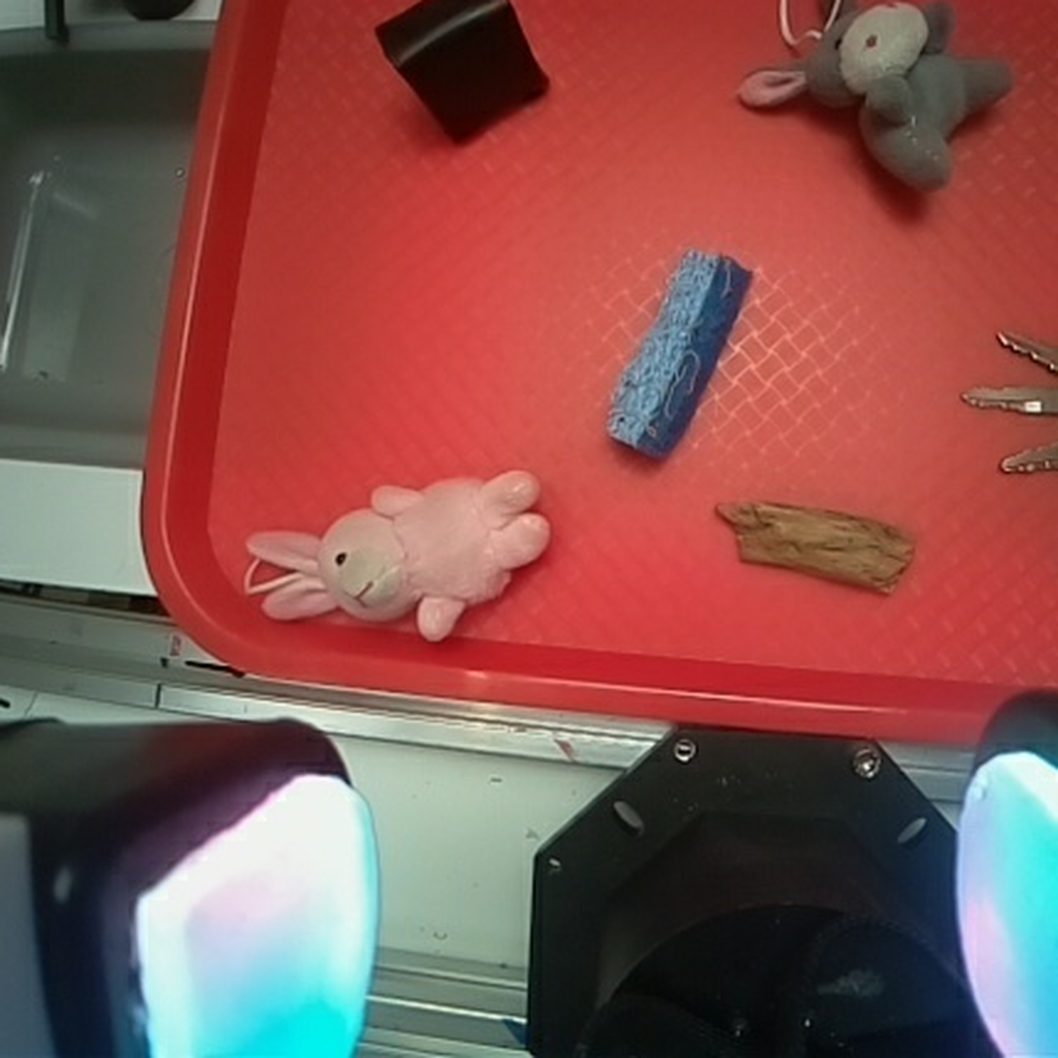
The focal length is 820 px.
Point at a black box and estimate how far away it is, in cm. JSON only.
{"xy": [462, 50], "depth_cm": 26.1}
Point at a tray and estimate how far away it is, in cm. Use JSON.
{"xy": [457, 344], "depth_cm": 29.2}
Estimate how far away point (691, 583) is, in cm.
28.1
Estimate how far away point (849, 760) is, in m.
0.261
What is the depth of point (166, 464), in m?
0.279
